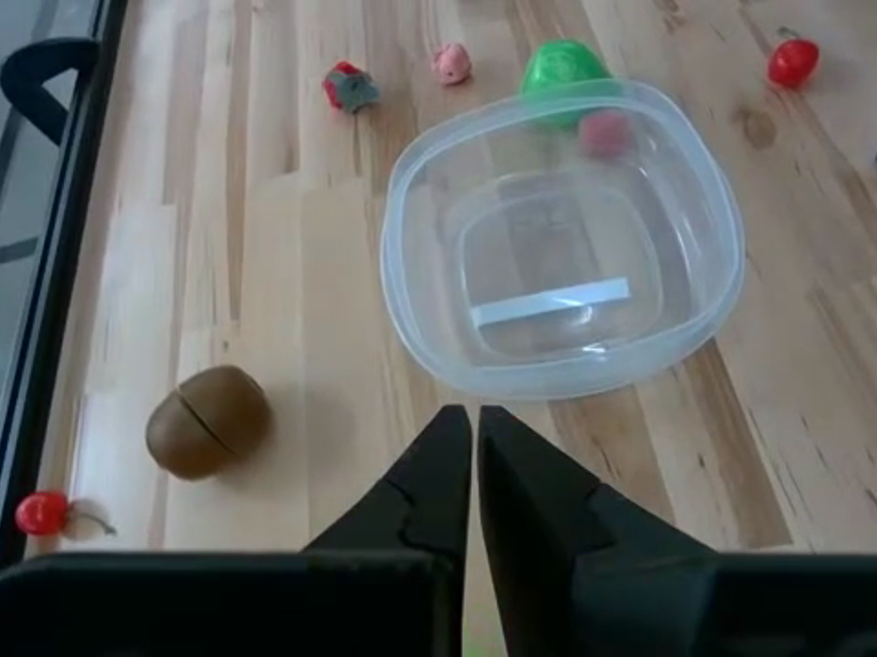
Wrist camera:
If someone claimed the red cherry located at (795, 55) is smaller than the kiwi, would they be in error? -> No.
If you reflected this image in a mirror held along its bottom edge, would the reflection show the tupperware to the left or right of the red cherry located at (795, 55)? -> Left.
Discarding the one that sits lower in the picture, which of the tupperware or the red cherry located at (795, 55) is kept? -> The red cherry.
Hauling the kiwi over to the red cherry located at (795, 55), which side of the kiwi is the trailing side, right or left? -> Left.
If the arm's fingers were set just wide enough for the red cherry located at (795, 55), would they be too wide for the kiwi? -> No.
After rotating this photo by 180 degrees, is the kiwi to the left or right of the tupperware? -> Right.
